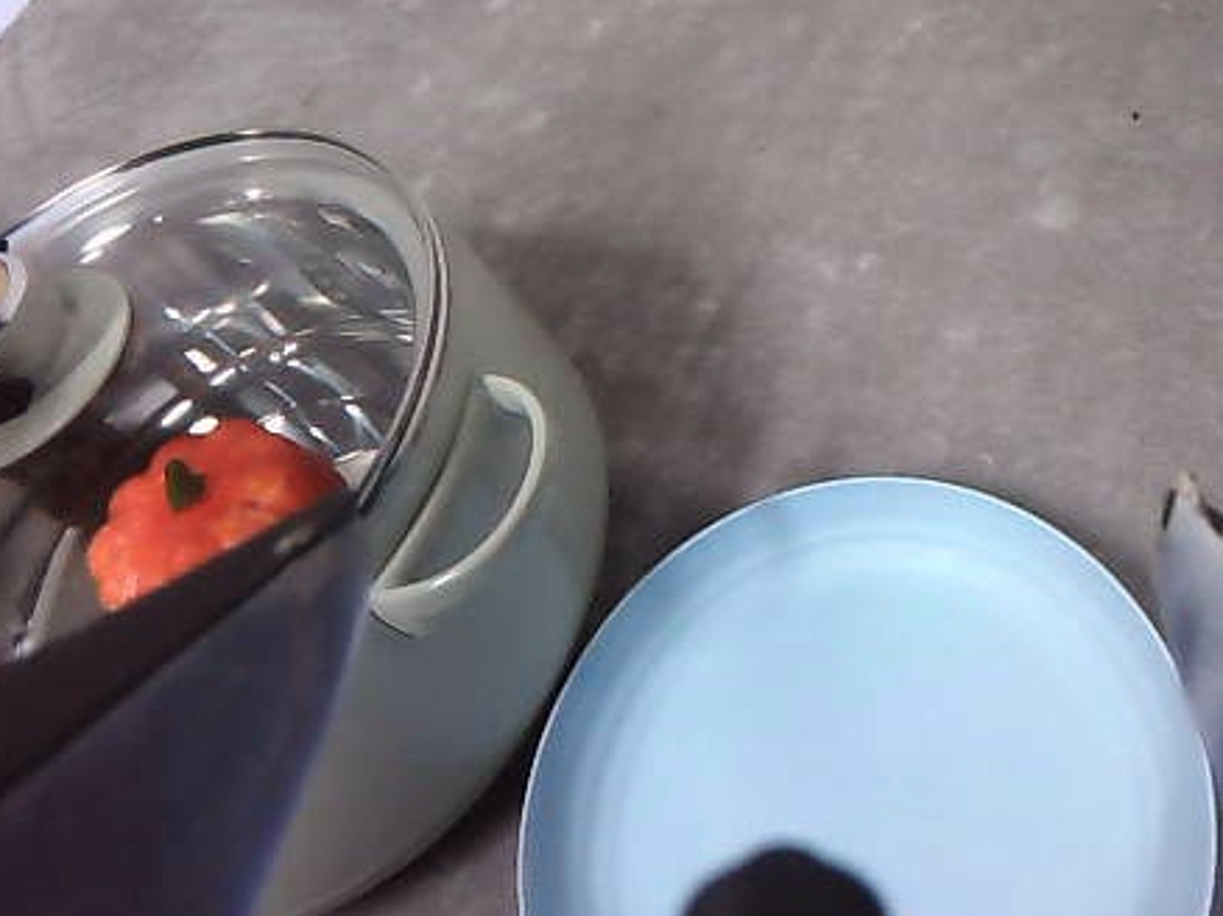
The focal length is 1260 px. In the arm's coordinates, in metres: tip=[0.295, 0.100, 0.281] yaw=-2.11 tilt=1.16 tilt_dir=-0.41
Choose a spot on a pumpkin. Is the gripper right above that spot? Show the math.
Pumpkin: pixel (196, 504)
Where the gripper would land: below the picture
Offset right in the picture ≈ -0.224 m
Offset up in the picture ≈ 0.143 m
Picture right, in the arm's axes = (cos(yaw), sin(yaw)) = (cos(-2.11), sin(-2.11)) = (-0.513, -0.858)
Picture up, in the arm's axes = (-sin(yaw), cos(yaw)) = (0.858, -0.513)
Move = offset right × picture right + offset up × picture up = -0.224 × (-0.513, -0.858) + 0.143 × (0.858, -0.513) = (0.238, 0.119) m
New position = tip + move = (0.295, 0.100) + (0.238, 0.119) = (0.533, 0.219) m
Length of the move = √(0.238² + 0.119²) = 0.266 m
Lined up (within 0.02 m)? 0.266 ≥ 0.02, so no
